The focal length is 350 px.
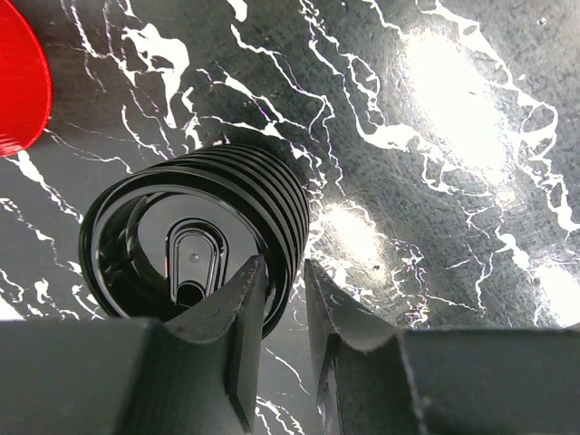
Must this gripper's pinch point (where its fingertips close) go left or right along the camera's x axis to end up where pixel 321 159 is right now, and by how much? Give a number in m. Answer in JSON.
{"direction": "right", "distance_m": 0.020}

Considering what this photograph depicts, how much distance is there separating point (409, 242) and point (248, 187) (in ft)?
0.417

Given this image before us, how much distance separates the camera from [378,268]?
23.6 cm

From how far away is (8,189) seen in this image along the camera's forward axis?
24.7cm

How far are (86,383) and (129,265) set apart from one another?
0.137 m

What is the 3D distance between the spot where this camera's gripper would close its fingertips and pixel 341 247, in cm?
9.1

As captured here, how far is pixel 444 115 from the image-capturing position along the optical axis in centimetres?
19.6

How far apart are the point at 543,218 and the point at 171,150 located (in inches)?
9.11

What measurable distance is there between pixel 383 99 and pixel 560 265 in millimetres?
154

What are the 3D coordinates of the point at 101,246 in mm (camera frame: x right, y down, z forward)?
(-77, 10, 142)

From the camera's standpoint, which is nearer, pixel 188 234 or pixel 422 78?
pixel 188 234

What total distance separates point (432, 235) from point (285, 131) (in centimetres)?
11.2

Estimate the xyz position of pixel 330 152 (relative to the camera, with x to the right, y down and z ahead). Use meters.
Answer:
(0.023, -0.041, 0.211)

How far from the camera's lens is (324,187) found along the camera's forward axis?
0.720 ft

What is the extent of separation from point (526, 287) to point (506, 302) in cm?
1.6

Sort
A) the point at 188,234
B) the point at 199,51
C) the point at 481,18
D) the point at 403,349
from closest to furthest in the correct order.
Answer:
1. the point at 403,349
2. the point at 188,234
3. the point at 481,18
4. the point at 199,51

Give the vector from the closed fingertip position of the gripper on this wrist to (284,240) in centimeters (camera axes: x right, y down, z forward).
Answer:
(-0.1, -1.1, -0.2)

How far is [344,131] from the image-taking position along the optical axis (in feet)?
0.675

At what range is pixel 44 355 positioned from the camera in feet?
0.104

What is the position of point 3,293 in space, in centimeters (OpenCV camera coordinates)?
(-23.4, 5.9, 28.3)

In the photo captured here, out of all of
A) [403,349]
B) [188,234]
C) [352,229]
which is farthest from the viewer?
[352,229]

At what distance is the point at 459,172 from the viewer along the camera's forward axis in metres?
0.206

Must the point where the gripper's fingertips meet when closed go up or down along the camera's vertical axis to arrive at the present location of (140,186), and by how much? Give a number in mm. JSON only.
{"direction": "up", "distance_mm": 32}

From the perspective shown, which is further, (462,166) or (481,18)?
(462,166)

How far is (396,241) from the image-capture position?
0.745 feet

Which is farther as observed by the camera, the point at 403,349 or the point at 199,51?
the point at 199,51

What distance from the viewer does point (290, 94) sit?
202mm
